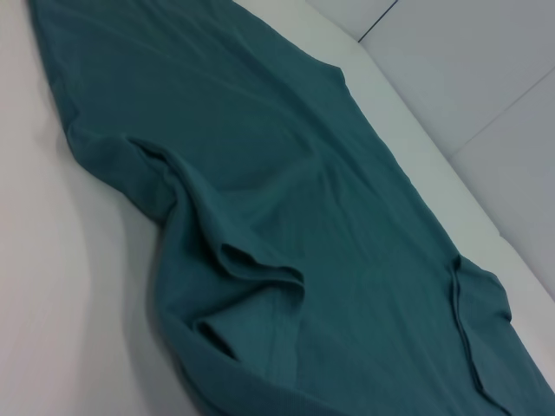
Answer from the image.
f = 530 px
Estimate the camera's range to the point at (519, 125). (Unit: cm) Round it. Write numbers in words. Answer: Ninety-nine centimetres.
Estimate the camera's range to the point at (152, 367). (Unit: cm) Round it. Write numbers in words. Answer: Twenty-three centimetres.
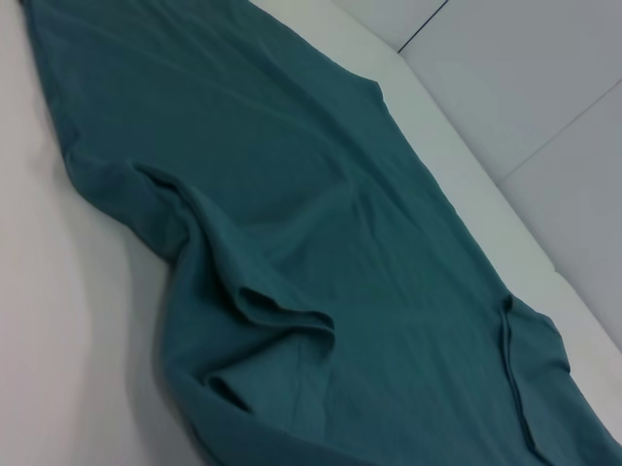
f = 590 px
Estimate the camera's range to the point at (601, 396). (Unit: cm) Round it. Write numbers in words. Answer: Sixty-six centimetres.
Estimate the camera's range to the point at (299, 402). (Unit: cm) Round it. Write numbers in words. Answer: Twenty-seven centimetres.
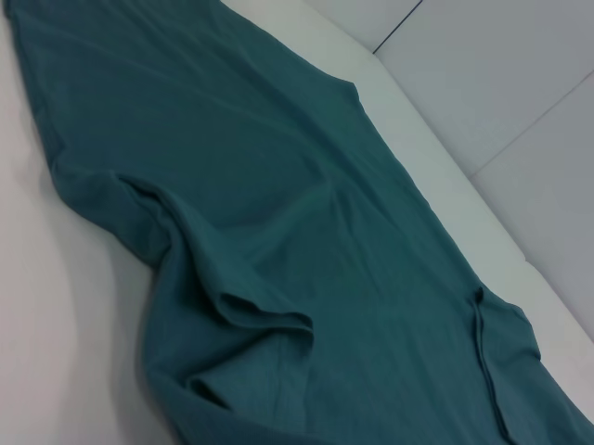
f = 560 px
Estimate the camera's range to the point at (450, 27). (Unit: cm) Round it. Write numbers in words. Answer: One hundred seventeen centimetres.
Estimate the camera's range to the point at (169, 301). (Unit: cm) Round it. Write numbers in words. Answer: Twenty-five centimetres.
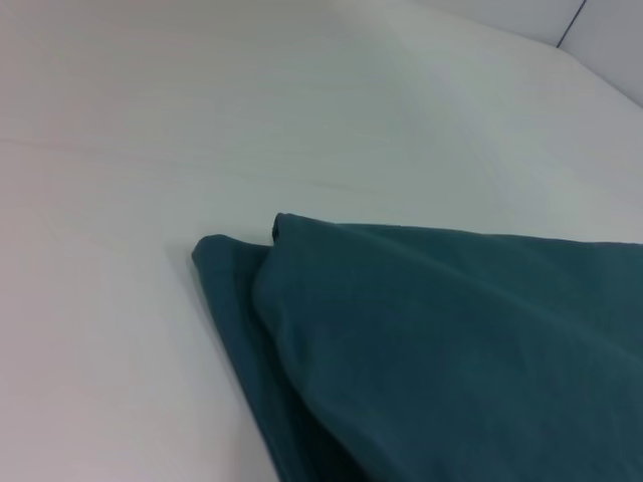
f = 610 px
Estimate the camera's range to the point at (105, 125). (Unit: cm) Round it. Write numbers in words. Answer: Thirty-eight centimetres.
Estimate the camera's range to the point at (306, 451). (Unit: cm) Round it. Write numbers in words. Answer: Twenty-five centimetres.
